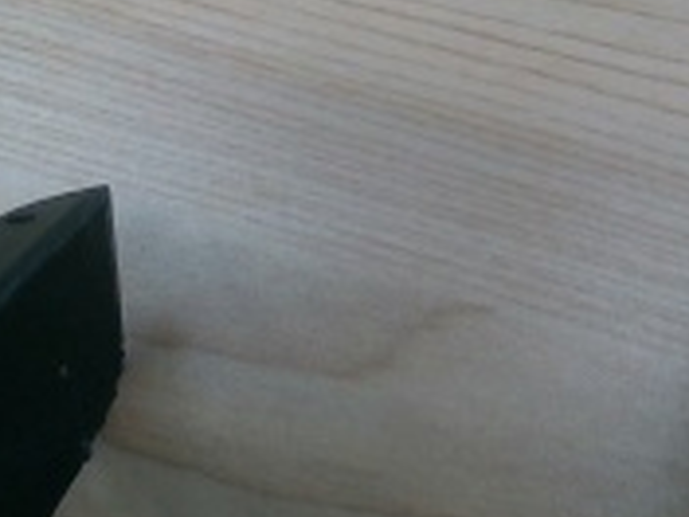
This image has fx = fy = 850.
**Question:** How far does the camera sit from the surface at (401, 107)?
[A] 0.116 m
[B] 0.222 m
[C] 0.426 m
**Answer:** A

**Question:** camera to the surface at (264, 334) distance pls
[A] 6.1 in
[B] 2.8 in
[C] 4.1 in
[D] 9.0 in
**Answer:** C

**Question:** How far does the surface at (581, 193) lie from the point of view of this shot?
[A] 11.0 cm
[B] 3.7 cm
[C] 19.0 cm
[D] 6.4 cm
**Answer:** A

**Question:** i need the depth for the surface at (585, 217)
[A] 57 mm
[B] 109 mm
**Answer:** B

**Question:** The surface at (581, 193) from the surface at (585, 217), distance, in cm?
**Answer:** 0.3 cm

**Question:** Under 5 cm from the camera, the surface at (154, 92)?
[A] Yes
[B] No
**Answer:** B

